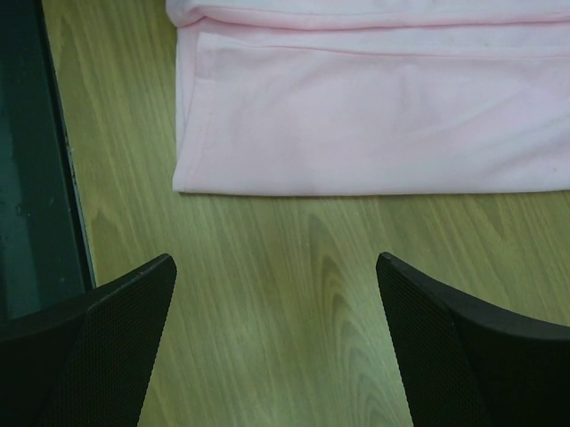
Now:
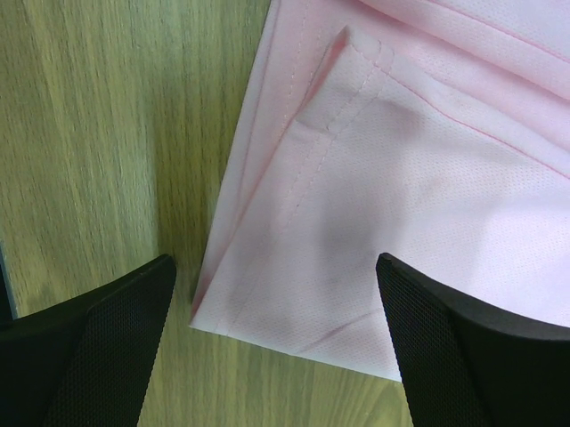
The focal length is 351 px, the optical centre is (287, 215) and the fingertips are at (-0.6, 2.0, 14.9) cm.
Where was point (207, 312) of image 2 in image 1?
[178, 175]
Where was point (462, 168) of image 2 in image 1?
[280, 67]
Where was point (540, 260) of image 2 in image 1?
[352, 95]
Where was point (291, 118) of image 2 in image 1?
[194, 76]
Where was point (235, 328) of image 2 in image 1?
[196, 180]
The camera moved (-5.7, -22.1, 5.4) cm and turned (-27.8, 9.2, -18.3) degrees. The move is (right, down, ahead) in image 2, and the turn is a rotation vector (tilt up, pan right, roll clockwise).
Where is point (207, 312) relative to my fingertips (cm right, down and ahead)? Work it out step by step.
In image 1: (178, 175)
Lens distortion: small
With the camera's turn undone = (178, 175) rotated by (27.8, -9.2, 18.3) degrees = (134, -91)
Parallax in y = -91 − 312 = -403 px
Pixels from centre = -91 − 215 = -306 px
Depth = (focal length × move down − pixels from centre × move ahead) / parallax = (351 × (-22.1) − (-306) × 5.4) / (-403) = (-7757.1 − (-1652.4)) / (-403) = -6104.7 / (-403) = 15.1 cm
Right of the camera = (x − centre x) × depth / focal length = (207 − 287) × 15.1 / 351 = -3.4 cm
Down from the camera = (y − centre y) × depth / focal length = (312 − 215) × 15.1 / 351 = 4.2 cm
From the fingertips = (right, down, depth) − fingertips = (-3.4, 4.2, 15.1) − (-0.6, 2.0, 14.9) = (-2.8, 2.2, 0.2) cm
Would the fingertips close on that exact spot? maybe
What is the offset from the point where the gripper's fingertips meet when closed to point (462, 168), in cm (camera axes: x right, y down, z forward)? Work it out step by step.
In image 1: (280, 67)
Lens distortion: small
With the camera's turn undone = (280, 67) rotated by (27.8, -9.2, 18.3) degrees = (312, -214)
Parallax in y = -214 − 168 = -382 px
Pixels from centre = -214 − 215 = -429 px
Depth = (focal length × move down − pixels from centre × move ahead) / parallax = (351 × (-22.1) − (-429) × 5.4) / (-382) = (-7757.1 − (-2316.6)) / (-382) = -5440.5 / (-382) = 14.2 cm
Right of the camera = (x − centre x) × depth / focal length = (462 − 287) × 14.2 / 351 = 7.1 cm
Down from the camera = (y − centre y) × depth / focal length = (168 − 215) × 14.2 / 351 = -1.9 cm
From the fingertips = (right, down, depth) − fingertips = (7.1, -1.9, 14.2) − (-0.6, 2.0, 14.9) = (7.7, -3.9, -0.7) cm
Would the fingertips close on that exact spot? no
